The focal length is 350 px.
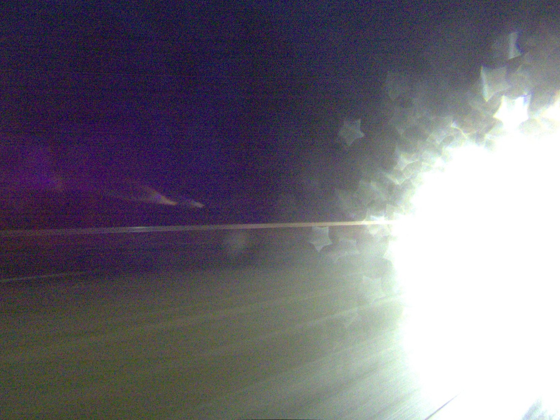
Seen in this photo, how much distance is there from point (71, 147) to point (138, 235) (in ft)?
32.1

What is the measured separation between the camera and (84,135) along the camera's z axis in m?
30.4

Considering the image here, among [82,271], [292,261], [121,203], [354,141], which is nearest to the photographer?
[82,271]

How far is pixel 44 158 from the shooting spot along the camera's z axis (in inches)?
1413

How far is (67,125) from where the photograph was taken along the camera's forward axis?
95.1 feet

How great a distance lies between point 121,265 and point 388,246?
30.8 ft

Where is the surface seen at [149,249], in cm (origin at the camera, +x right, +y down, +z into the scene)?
(-505, 147, 1351)

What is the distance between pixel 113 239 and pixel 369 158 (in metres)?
33.3

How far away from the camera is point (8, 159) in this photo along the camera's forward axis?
29490 millimetres

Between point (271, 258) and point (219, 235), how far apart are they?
13543 mm

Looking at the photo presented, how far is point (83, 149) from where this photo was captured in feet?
88.8

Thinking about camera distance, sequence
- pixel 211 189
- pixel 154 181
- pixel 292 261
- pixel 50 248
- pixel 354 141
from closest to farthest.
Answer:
pixel 292 261
pixel 50 248
pixel 154 181
pixel 354 141
pixel 211 189

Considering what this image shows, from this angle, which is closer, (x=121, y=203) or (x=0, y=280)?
(x=0, y=280)

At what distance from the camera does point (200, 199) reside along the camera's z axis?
64386 millimetres

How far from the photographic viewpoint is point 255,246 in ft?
44.8

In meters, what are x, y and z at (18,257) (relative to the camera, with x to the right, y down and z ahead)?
(-8.70, 1.51, 11.60)

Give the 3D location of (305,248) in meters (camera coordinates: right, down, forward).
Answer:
(0.93, 1.35, 12.75)

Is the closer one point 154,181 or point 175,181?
point 175,181

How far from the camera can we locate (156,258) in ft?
33.6

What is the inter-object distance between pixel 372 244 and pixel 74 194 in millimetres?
28051

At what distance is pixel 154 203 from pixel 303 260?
25.7 m

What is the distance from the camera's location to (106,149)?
1150 inches

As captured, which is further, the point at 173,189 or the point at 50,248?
the point at 173,189
